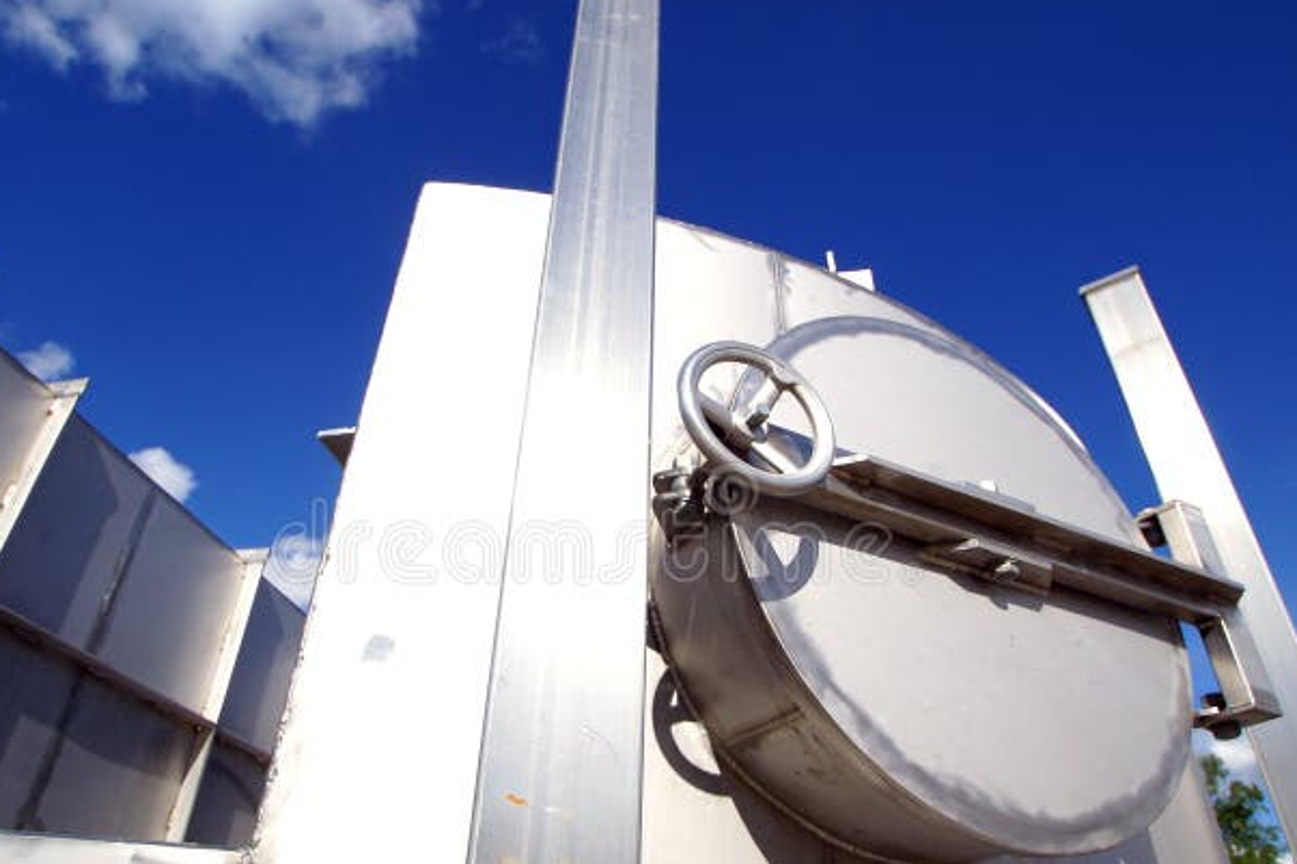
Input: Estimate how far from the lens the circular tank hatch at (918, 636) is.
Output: approx. 1026 mm
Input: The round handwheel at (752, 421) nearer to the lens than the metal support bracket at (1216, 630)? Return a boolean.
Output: true
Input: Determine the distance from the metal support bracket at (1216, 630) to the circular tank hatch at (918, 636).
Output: approx. 532 mm
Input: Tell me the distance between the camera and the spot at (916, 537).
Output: approx. 1080 mm
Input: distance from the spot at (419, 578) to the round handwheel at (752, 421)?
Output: approx. 393 mm
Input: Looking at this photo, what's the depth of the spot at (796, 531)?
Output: approx. 1001 mm
